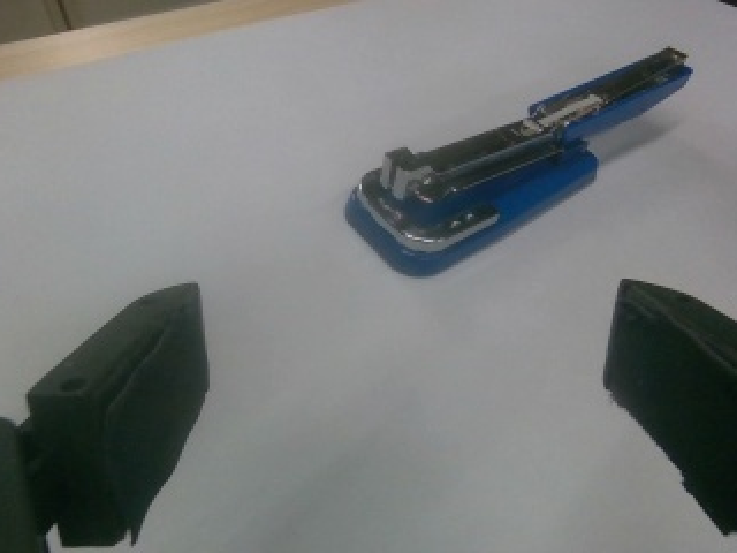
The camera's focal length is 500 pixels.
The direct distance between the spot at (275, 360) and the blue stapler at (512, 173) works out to 138 mm.
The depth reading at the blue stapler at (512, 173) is 234 mm.
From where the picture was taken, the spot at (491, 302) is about 207 mm away.
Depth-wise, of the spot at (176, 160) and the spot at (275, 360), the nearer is the spot at (275, 360).
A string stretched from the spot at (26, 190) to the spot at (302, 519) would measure 198 mm.
